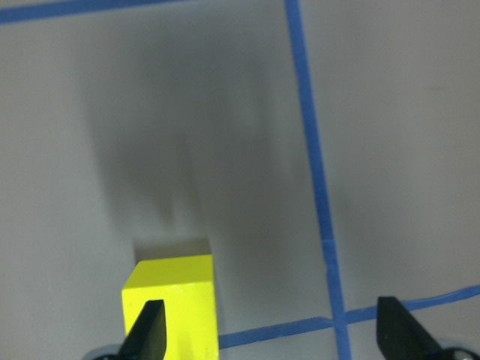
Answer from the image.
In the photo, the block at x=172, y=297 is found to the left of the gripper.
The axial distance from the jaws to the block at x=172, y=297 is 2.8 cm.
